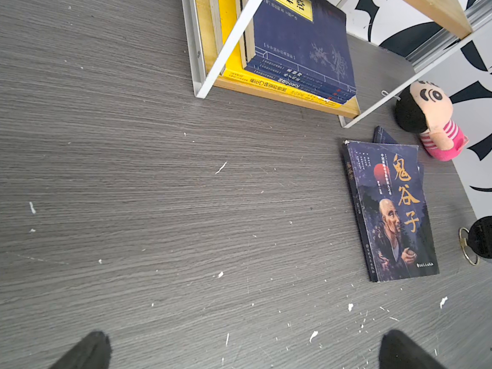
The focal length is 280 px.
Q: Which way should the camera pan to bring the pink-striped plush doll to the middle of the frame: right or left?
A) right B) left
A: A
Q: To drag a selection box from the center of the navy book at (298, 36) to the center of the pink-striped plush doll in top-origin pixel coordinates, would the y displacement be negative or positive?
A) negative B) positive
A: B
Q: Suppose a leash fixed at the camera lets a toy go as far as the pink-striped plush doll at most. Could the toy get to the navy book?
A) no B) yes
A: B
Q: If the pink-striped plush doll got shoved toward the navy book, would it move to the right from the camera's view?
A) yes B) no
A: B
